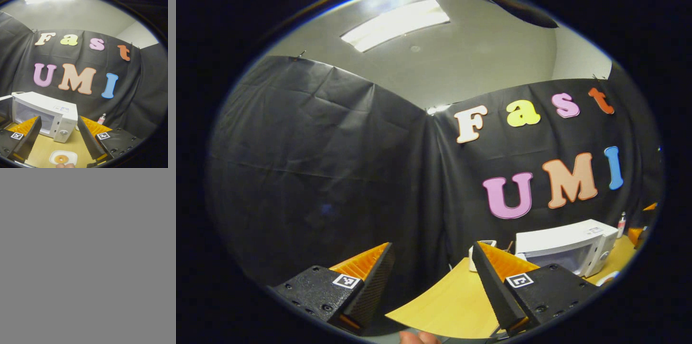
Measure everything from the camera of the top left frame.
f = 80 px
Please give distance of the white microwave at (48, 113) from the small bottle at (101, 119). [inches] 22.1
Which of the white microwave at (48, 113) and the spot at pixel (121, 94) is at the greater distance from the camera? spot at pixel (121, 94)
checking depth order, the spot at pixel (66, 138) or the small bottle at (101, 119) nearer the camera? spot at pixel (66, 138)
How far is the spot at pixel (5, 68) from where the picture was taken, in inches? 22.1
I'd like the distance from the camera to the spot at pixel (112, 98). [inches] 33.9
Estimate the distance that separates the spot at pixel (69, 80) and the spot at pixel (5, 68). [inches] 36.9
how far away is the spot at pixel (69, 80) from the camera in this shot
[inches] 32.1
